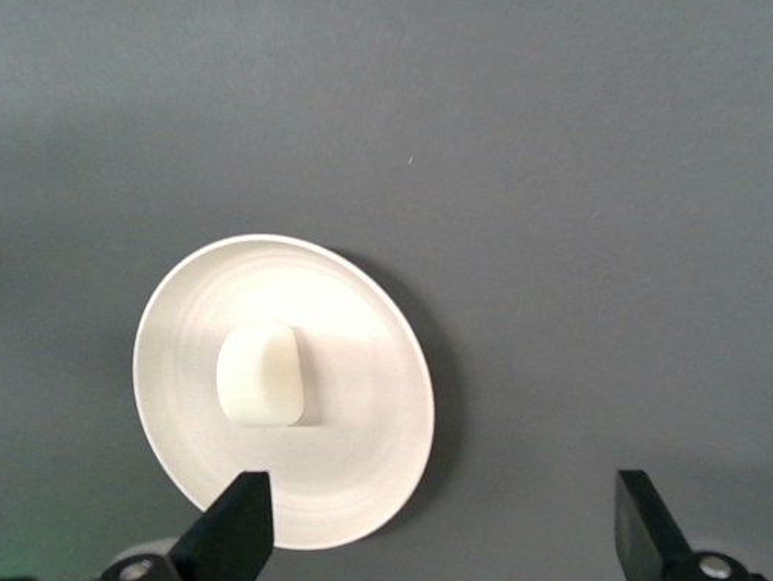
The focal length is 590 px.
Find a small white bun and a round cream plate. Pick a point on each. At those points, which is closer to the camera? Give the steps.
Small white bun: at (261, 373), depth ≈ 33.0 cm
Round cream plate: at (353, 433), depth ≈ 36.8 cm
Compare the depths: 33.0 < 36.8
Closer: small white bun
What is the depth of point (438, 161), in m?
0.336
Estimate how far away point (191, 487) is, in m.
0.382
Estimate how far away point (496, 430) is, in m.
0.358
